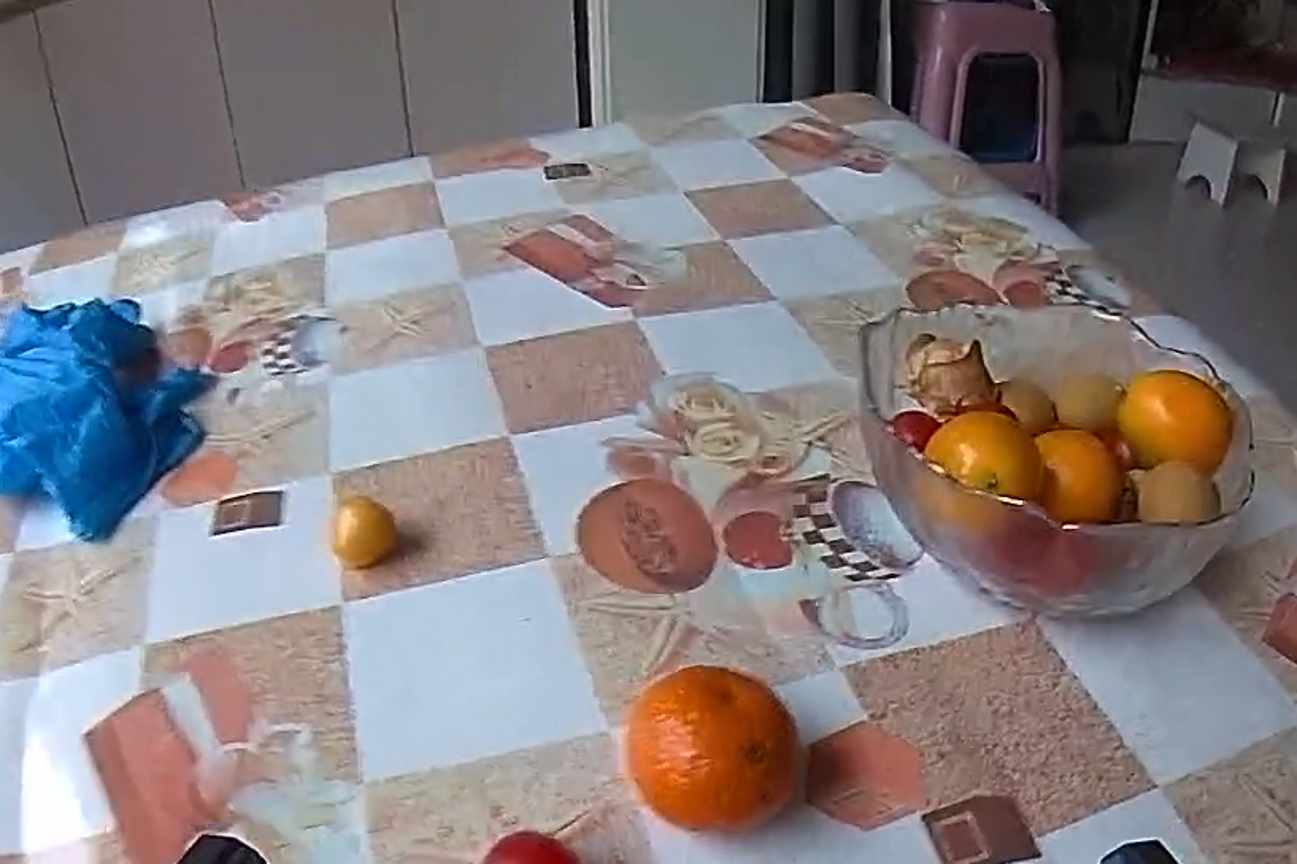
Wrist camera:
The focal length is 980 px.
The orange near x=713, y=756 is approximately 3.9 cm in width.
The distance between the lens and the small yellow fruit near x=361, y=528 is 28.1 cm.
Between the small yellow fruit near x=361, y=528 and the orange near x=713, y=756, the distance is 13.7 cm.
